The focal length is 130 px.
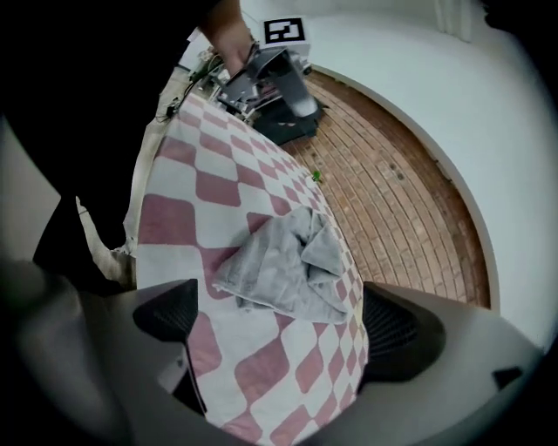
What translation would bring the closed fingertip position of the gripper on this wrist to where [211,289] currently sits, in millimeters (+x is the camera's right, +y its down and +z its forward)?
(-72, 28, 26)

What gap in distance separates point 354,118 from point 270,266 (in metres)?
1.083

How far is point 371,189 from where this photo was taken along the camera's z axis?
640 millimetres

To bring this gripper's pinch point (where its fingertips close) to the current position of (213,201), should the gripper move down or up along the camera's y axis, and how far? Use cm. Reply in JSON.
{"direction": "up", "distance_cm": 8.4}

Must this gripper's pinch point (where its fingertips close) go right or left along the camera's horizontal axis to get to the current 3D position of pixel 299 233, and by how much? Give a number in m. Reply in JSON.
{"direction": "right", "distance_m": 0.052}

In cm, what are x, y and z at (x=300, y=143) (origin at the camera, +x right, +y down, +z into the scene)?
(17.3, -63.7, 97.9)

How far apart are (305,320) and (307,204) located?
1.318 ft

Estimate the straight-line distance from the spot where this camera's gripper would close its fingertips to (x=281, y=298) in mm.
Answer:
108

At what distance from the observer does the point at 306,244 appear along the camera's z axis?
11.33 inches

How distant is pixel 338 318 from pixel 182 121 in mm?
602

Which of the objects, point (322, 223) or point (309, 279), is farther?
point (322, 223)

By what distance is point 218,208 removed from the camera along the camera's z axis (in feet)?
0.648

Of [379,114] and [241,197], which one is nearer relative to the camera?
[241,197]

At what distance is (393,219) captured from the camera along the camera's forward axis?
55.8 centimetres

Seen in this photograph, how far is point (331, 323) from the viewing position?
0.847 feet

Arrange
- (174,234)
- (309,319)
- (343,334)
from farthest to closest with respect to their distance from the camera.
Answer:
(343,334)
(309,319)
(174,234)

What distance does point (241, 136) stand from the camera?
384 mm

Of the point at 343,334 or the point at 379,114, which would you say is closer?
the point at 343,334

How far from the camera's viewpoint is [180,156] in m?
0.179

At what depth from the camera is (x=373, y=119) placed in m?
0.621

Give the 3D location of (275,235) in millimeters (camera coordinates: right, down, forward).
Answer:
(-6, 28, 242)

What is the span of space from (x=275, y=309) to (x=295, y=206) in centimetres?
30.9

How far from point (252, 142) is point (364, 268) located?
81.1cm

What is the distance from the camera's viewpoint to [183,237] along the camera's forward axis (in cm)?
13.8

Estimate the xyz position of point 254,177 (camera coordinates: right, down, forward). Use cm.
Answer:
(-6.4, -11.1, 32.1)

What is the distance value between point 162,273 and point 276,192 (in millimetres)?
317

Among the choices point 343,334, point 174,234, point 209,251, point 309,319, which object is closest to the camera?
point 174,234
